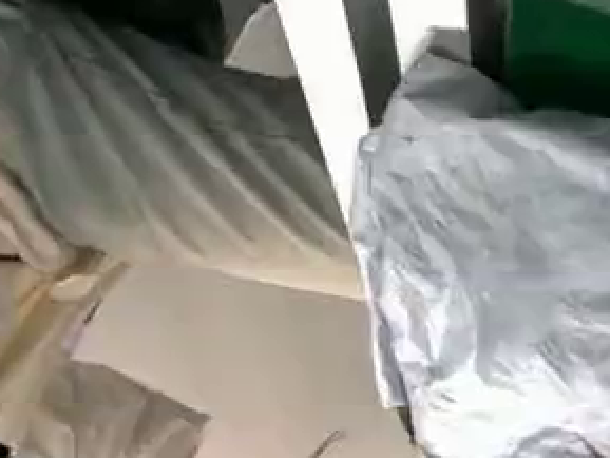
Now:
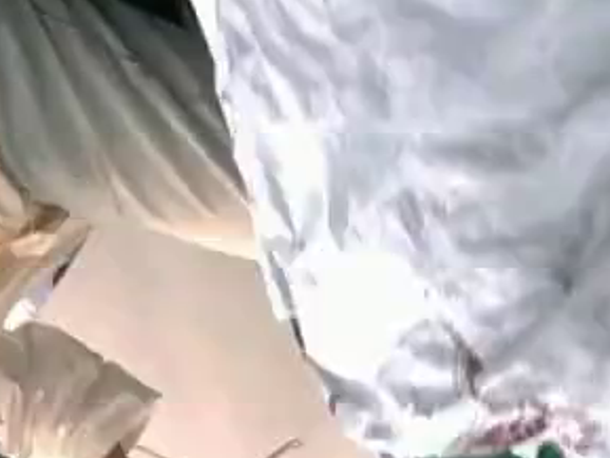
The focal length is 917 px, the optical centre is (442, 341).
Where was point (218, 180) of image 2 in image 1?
[259, 213]
